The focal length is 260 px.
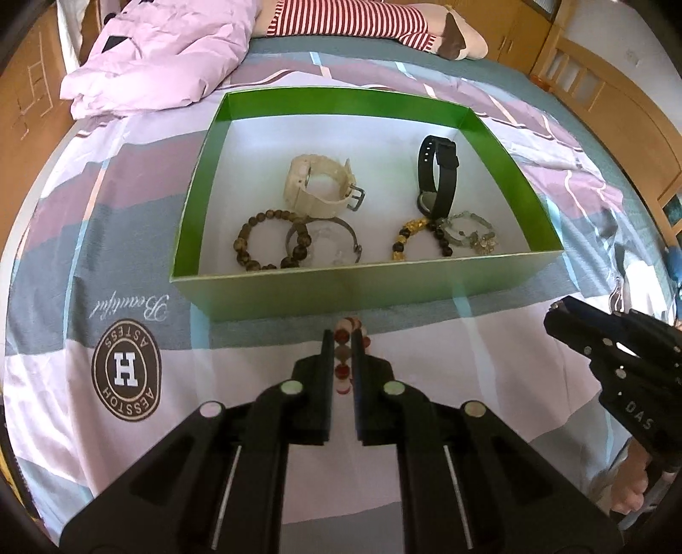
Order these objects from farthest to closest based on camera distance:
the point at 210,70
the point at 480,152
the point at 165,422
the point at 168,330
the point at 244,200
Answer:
the point at 210,70
the point at 480,152
the point at 244,200
the point at 168,330
the point at 165,422

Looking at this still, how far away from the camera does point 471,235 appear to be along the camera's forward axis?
0.235 metres

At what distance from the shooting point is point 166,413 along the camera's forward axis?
13.4 cm

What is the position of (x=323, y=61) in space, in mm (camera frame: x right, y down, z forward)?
(-37, -430, 410)

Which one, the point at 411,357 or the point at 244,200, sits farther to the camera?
the point at 244,200

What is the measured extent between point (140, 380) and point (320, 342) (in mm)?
144

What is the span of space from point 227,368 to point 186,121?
34.2 cm

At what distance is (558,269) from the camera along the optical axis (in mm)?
235

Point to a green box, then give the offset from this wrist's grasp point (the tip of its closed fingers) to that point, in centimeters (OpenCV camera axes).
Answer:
(273, 290), offset (-3.6, -2.5, 0.5)

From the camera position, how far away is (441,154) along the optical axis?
20.2 cm

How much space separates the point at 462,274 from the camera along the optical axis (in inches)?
6.11

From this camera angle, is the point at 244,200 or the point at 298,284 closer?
the point at 298,284

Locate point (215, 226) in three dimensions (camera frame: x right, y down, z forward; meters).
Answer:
(-0.099, -0.035, 0.188)

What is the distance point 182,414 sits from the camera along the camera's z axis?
137mm

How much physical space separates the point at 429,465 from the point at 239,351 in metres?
0.150

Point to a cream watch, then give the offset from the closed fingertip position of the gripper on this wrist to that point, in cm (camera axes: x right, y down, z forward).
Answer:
[320, 185], offset (-2.0, -11.6, 10.9)

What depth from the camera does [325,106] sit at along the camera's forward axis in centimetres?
23.2

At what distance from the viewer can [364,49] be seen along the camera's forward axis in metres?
0.506

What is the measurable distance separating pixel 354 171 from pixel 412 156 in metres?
0.082

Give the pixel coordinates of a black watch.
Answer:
(439, 174)
